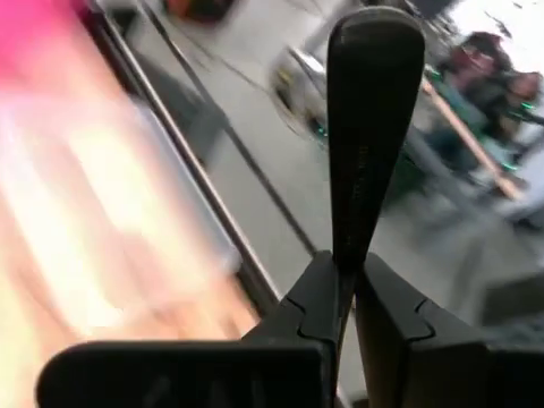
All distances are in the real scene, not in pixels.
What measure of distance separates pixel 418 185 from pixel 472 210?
38.8 cm

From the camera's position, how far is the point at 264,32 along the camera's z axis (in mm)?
3252

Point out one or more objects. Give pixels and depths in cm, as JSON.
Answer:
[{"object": "black fork", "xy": [367, 125], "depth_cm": 6.2}]

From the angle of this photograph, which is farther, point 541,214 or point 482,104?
point 541,214

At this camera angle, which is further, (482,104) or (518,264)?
(518,264)

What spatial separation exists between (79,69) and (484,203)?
8.403ft

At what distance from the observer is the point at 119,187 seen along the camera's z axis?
37.4 cm

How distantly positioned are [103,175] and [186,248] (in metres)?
0.106

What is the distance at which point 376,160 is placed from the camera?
0.222 ft

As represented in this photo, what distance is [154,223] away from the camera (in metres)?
0.374

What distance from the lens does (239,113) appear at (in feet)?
7.410

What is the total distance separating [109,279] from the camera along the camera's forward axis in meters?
0.316

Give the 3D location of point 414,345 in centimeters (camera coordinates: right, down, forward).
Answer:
(2.4, 2.3, 5.8)

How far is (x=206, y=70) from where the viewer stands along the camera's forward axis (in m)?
2.290

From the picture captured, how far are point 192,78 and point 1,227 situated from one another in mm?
2009

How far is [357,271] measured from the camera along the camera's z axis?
96mm

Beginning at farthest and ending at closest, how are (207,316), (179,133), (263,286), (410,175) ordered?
(410,175) > (179,133) > (263,286) > (207,316)

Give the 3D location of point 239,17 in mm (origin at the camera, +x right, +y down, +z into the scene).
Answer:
(-258, -1541, 3060)
